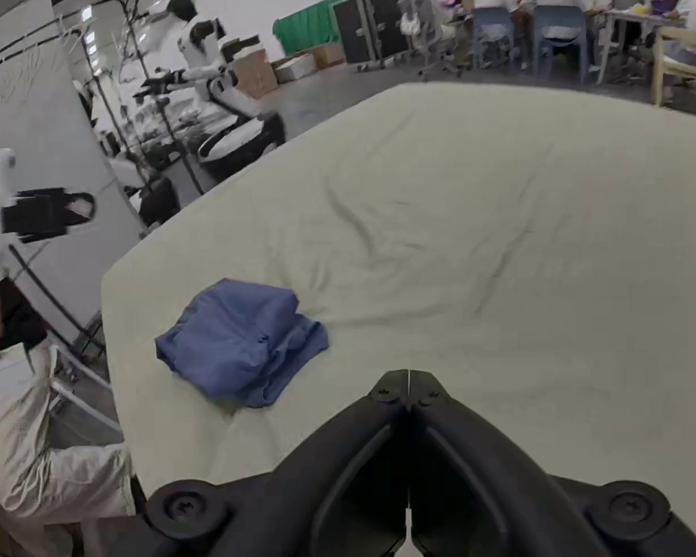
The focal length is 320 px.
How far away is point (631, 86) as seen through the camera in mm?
1849

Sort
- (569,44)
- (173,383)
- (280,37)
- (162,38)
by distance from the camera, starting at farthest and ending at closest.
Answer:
1. (280,37)
2. (162,38)
3. (569,44)
4. (173,383)

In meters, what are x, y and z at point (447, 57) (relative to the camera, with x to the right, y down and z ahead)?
(1.088, -2.595, 3.066)

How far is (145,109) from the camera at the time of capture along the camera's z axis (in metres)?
3.581

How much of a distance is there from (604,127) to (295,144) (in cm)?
96.1

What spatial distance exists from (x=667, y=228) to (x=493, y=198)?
1.009ft

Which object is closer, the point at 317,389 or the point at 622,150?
the point at 317,389

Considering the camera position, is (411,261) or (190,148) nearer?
(411,261)

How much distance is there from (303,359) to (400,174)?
445 mm

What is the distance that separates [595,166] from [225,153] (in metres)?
2.325

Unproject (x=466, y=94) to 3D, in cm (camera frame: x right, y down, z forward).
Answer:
(40.7, -65.7, 97.3)

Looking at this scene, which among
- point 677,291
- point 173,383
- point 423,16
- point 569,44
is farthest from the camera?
point 423,16

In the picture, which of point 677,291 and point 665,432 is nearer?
point 665,432

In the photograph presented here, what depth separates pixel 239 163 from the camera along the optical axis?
7.532 ft

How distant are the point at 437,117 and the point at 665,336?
83.6 centimetres

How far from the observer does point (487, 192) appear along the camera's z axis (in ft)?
1.725

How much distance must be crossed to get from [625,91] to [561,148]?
2.693 meters

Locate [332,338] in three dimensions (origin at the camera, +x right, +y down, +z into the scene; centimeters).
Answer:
(-2.1, 7.9, 42.5)

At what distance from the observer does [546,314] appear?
33.2 cm

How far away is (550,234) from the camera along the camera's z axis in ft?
1.344

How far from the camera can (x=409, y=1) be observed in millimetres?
2516

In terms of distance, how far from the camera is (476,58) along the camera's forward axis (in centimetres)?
285.5

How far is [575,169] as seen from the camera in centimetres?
49.1
